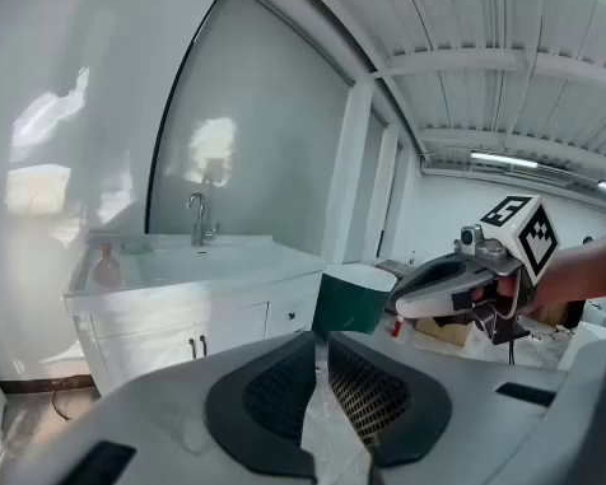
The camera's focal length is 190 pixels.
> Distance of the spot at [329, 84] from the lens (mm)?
~1426 millimetres
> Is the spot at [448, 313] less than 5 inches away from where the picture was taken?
no
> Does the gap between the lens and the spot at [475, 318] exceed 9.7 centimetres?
yes
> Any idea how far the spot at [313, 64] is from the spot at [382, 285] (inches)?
~72.2 inches
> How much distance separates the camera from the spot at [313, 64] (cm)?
~124.3 centimetres
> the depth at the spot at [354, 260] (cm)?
~249.3 centimetres
